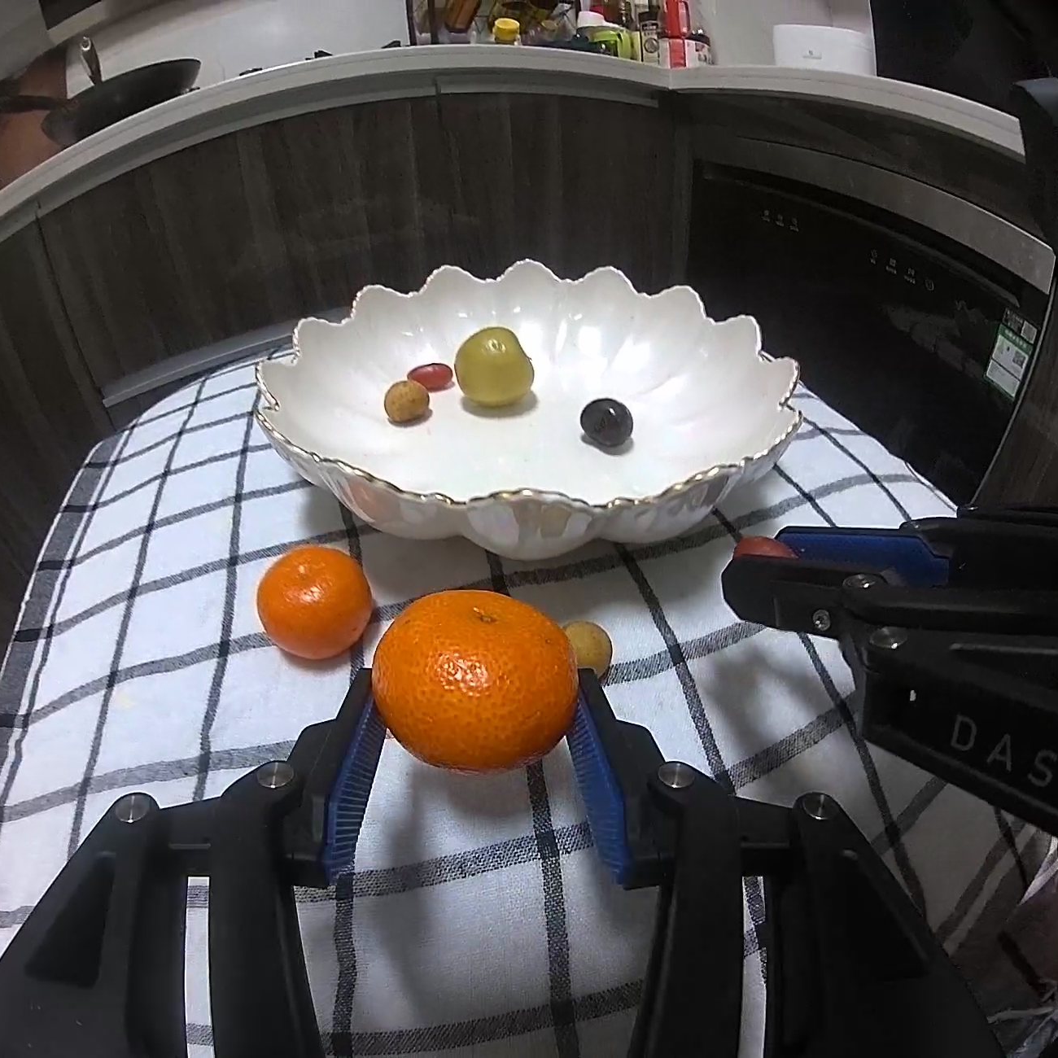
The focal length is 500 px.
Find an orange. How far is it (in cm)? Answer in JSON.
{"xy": [473, 677], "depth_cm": 9.3}
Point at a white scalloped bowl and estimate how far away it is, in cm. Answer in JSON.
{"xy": [586, 336], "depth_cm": 33.1}
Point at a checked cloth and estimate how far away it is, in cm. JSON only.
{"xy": [478, 931], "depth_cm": 11.3}
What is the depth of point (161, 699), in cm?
17.3
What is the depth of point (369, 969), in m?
0.105
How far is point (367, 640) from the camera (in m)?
0.195
